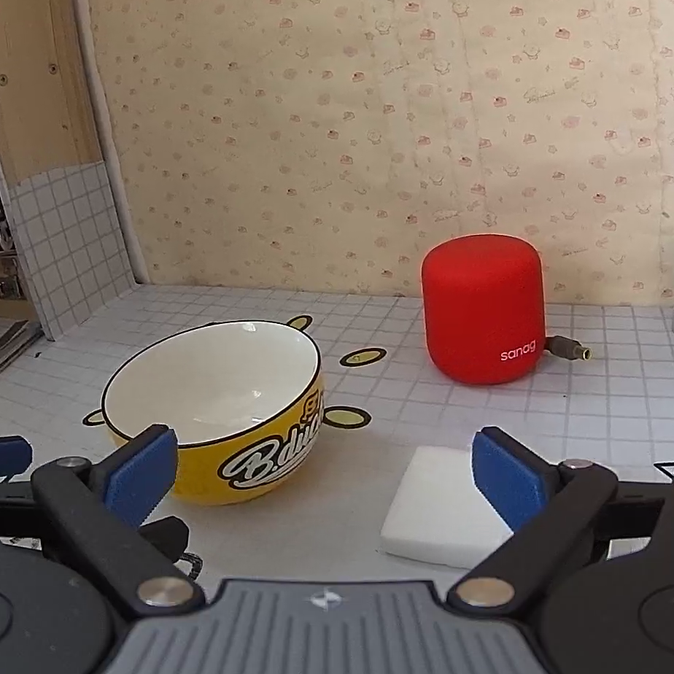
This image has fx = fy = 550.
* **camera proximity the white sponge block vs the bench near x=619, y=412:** the white sponge block
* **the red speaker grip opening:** 3 inches
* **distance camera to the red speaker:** 12 inches
